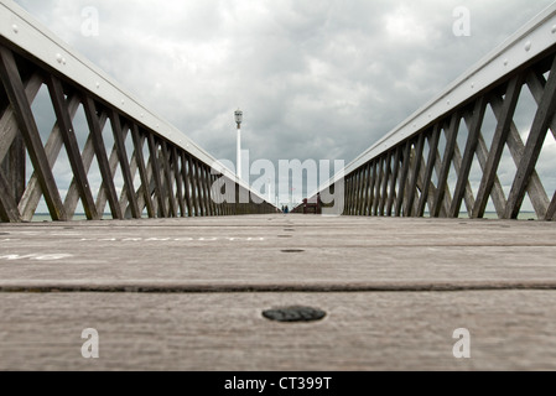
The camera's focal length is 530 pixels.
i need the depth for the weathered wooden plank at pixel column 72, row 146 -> approx. 3.65 m
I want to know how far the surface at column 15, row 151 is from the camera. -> approx. 3.51 m
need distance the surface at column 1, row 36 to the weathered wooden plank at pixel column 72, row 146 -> approx. 0.95 m
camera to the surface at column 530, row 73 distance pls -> approx. 3.49 m
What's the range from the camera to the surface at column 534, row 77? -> approx. 3.45 m
